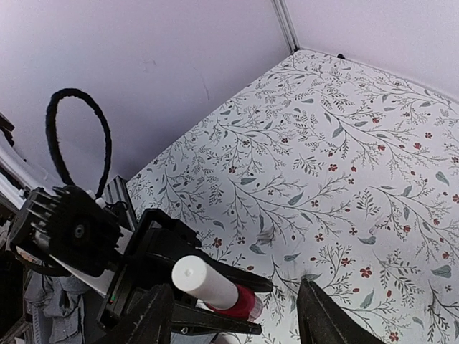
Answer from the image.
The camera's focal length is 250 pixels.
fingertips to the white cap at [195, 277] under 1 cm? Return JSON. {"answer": false}
